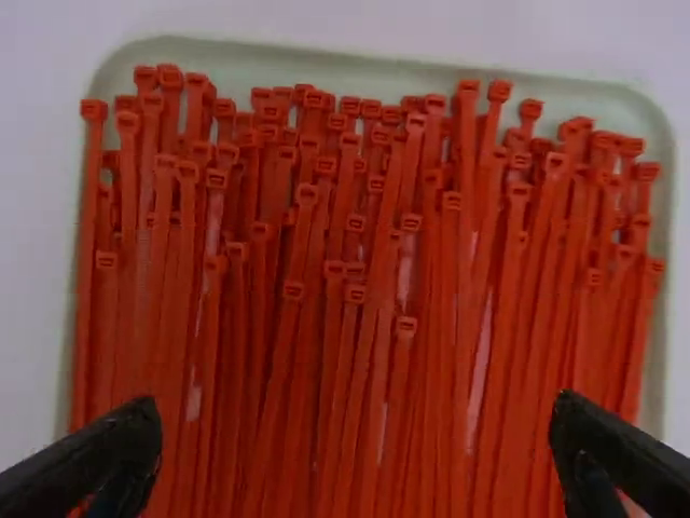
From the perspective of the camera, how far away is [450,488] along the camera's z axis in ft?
0.60

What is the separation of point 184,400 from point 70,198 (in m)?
0.10

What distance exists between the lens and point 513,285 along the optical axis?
0.610 ft

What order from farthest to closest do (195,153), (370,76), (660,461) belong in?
(370,76) > (195,153) > (660,461)

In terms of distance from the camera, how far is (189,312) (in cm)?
17.2

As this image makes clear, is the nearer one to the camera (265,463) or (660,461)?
(660,461)

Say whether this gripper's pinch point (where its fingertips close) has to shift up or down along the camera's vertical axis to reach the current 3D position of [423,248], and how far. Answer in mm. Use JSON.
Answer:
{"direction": "up", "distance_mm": 41}

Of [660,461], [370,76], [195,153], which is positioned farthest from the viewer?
[370,76]

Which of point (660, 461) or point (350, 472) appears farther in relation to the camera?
point (350, 472)

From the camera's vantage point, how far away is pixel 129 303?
0.17 m

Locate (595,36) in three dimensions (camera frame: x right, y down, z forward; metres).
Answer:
(0.119, -0.112, 0.205)

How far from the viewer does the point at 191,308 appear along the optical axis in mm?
173

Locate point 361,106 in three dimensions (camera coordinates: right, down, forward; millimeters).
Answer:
(3, -71, 191)

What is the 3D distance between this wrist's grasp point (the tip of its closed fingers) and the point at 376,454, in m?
0.10

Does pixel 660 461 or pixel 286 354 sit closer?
pixel 660 461

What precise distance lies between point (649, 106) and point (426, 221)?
0.12 meters

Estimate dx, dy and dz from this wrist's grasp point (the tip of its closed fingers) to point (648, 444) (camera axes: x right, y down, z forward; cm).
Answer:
(4.7, -0.5, -2.7)

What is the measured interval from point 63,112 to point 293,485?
190 millimetres

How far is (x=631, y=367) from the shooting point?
189 mm

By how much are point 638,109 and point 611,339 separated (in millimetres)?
109

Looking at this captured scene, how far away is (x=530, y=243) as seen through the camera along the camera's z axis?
0.19 metres

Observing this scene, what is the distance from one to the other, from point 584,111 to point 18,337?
27.3 cm

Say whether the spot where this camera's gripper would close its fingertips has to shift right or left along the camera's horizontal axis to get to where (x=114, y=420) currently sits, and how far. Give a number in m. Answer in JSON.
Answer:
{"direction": "left", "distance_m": 0.045}

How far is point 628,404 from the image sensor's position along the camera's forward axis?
189 mm

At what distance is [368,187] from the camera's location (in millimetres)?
185

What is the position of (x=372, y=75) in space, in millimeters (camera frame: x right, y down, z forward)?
(8, -87, 193)

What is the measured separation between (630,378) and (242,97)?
217 mm
